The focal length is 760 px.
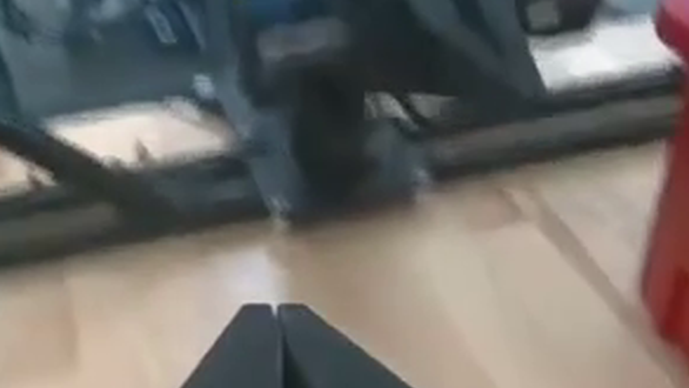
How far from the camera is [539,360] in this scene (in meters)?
0.48

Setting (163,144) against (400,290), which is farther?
(163,144)

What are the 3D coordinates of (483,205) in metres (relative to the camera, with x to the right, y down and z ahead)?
(0.100, 0.009, 0.596)

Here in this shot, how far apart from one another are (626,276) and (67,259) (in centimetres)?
38.8

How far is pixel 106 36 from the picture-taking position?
2606 millimetres

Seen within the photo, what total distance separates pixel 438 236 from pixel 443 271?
3.7cm

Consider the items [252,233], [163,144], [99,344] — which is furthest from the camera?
[163,144]

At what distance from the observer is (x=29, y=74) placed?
238.0 cm

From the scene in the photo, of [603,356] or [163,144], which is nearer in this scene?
[603,356]

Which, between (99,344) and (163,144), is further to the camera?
(163,144)

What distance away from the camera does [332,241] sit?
559mm

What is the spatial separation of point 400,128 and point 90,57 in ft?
6.88

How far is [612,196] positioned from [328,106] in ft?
0.75

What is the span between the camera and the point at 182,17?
2.53 metres

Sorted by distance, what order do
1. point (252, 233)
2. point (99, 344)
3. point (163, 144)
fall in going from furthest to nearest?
point (163, 144), point (252, 233), point (99, 344)

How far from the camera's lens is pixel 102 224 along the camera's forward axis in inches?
21.30

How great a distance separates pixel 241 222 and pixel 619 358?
268 millimetres

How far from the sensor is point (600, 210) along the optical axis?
59.3cm

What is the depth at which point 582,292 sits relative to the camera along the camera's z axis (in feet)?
1.72

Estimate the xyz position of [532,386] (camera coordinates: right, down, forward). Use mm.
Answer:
(106, 112, 461)

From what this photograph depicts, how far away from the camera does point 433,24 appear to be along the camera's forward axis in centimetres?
33.1

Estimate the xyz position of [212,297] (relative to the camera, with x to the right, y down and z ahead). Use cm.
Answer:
(-9.1, 7.1, 50.8)

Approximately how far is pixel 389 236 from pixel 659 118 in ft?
0.86
